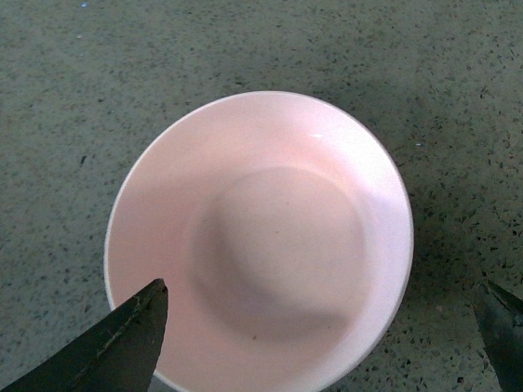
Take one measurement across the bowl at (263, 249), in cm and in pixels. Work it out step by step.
Actual size ≈ 11.6 cm
Edge pixels: (175, 121), (345, 374)
Size in pixels = √((345 - 175)² + (374 - 121)²) = 305 px
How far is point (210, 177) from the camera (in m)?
0.180
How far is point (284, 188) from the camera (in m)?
0.182
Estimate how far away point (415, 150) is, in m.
0.178
